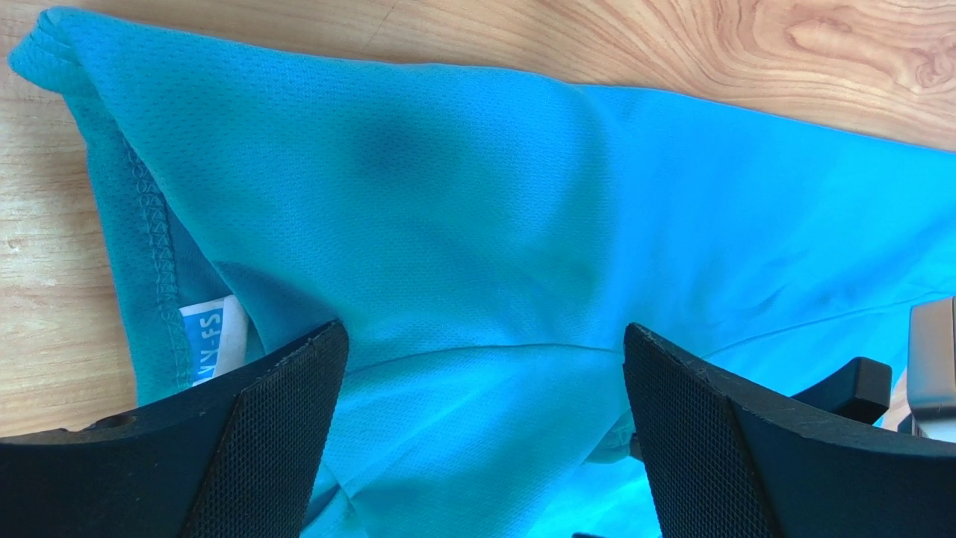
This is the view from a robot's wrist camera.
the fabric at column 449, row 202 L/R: left
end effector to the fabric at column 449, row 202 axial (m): 0.033
